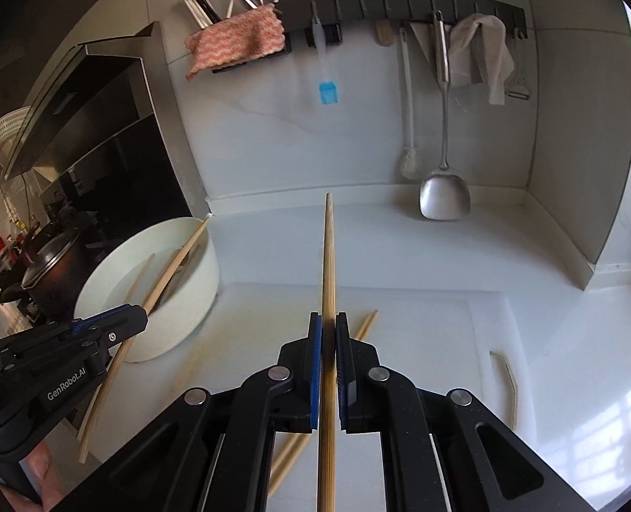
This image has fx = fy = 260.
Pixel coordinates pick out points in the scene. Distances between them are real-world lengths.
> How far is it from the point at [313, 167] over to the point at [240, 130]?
6.8 inches.
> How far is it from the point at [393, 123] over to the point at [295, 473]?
20.7 inches.
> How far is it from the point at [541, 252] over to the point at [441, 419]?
17.2 inches.
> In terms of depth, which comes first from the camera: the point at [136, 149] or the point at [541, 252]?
The point at [541, 252].
